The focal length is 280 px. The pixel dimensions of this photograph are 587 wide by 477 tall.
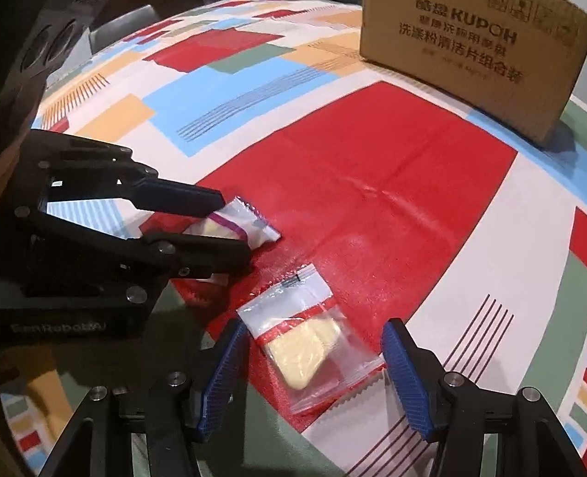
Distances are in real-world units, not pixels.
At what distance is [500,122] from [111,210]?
0.360 meters

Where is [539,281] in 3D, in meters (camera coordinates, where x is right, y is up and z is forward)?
(0.147, -0.025, 0.122)

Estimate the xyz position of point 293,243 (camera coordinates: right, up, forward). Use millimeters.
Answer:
(0, -3, 154)

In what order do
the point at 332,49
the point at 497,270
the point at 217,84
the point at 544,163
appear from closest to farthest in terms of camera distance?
the point at 497,270 < the point at 544,163 < the point at 217,84 < the point at 332,49

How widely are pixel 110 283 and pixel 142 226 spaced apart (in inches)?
4.31

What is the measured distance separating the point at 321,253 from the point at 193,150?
0.139 metres

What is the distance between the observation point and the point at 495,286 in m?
0.126

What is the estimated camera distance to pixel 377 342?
0.120 meters

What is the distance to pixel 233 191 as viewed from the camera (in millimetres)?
181

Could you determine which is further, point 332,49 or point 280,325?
point 332,49

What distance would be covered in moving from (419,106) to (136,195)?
24.2cm

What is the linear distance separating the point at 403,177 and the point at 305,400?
0.478 feet

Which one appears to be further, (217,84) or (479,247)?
(217,84)

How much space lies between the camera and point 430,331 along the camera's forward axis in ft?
0.389

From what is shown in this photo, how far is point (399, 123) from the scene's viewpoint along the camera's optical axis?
0.210m

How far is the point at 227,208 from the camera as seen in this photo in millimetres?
164

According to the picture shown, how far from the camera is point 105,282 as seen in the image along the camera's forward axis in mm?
75

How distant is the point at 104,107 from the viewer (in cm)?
31.3

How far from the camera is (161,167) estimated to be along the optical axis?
206 mm

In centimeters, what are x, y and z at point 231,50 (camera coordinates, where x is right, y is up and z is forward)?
(-9.9, 28.4, 35.6)

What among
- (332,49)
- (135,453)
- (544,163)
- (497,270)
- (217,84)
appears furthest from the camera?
(332,49)

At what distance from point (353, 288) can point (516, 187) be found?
6.06 inches

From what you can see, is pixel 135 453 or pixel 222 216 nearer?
pixel 135 453
